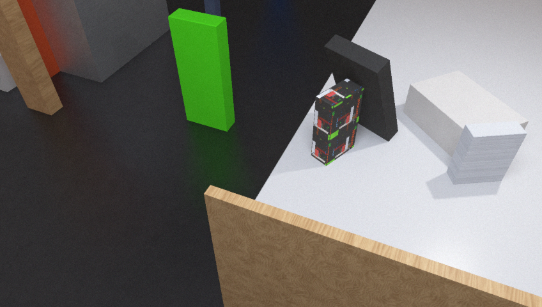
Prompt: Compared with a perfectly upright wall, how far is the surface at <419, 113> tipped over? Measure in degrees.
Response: Approx. 0°.

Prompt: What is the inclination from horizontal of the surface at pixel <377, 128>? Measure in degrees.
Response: Approx. 66°.

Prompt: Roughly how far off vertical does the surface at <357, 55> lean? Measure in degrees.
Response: Approx. 66°.

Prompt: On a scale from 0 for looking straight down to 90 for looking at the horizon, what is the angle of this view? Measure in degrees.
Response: Approx. 46°.

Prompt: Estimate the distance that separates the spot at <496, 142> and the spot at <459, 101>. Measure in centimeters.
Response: Approx. 17 centimeters.

